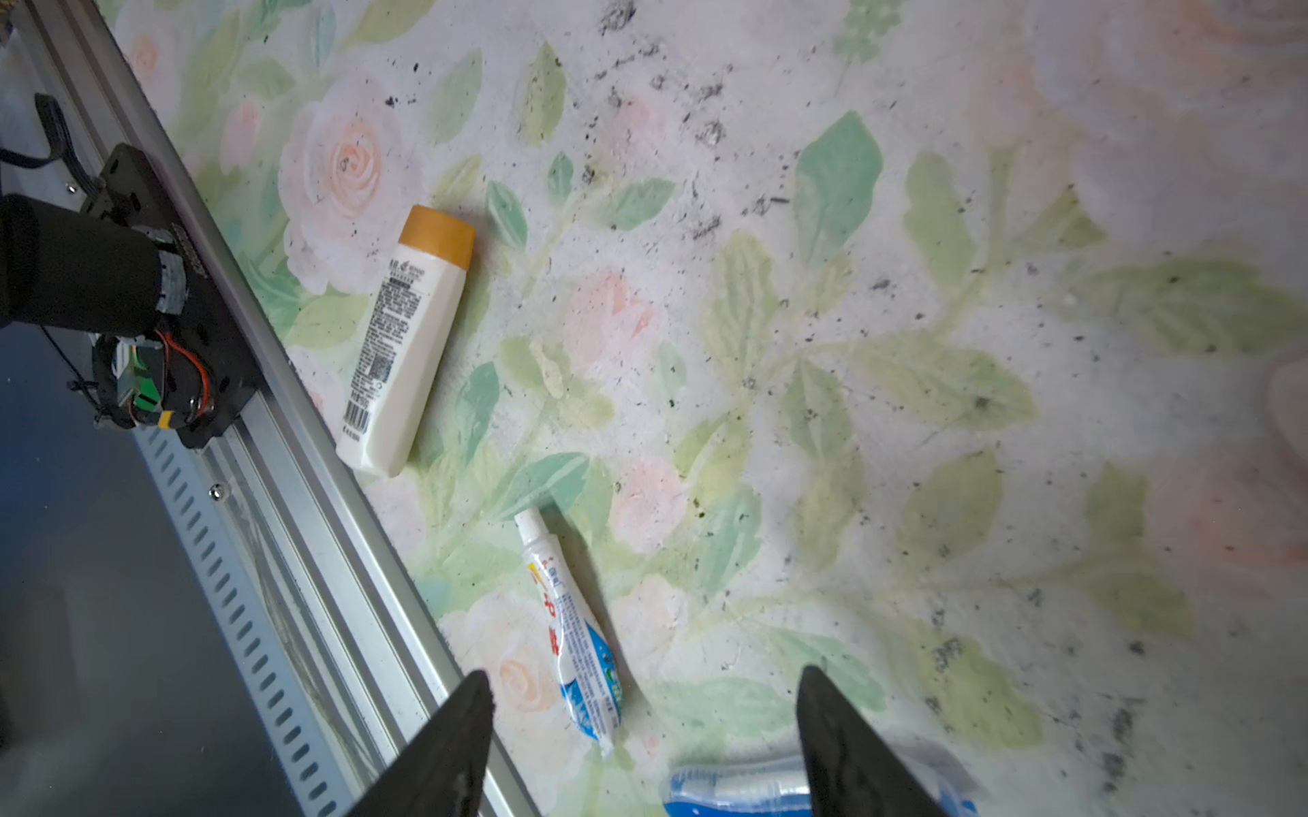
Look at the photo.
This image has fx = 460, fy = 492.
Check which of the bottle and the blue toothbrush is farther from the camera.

The bottle

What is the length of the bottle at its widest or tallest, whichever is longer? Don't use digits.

Twelve centimetres

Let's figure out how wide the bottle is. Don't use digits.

Four centimetres

